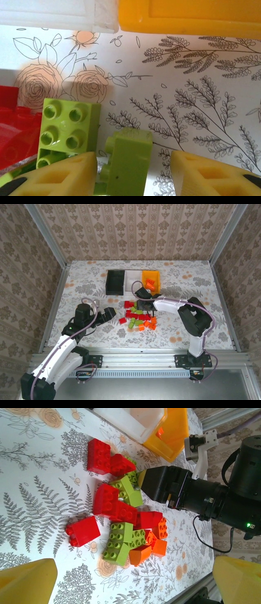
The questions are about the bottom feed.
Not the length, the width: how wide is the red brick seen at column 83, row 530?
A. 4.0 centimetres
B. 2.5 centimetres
A
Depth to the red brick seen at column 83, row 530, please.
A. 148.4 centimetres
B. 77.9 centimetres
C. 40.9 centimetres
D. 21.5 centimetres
D
